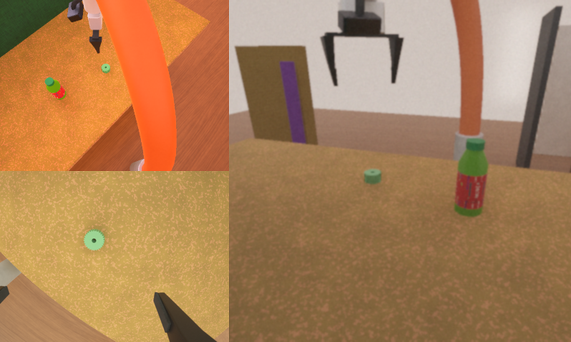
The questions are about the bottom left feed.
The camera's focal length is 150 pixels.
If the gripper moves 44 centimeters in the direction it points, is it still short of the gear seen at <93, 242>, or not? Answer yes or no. no
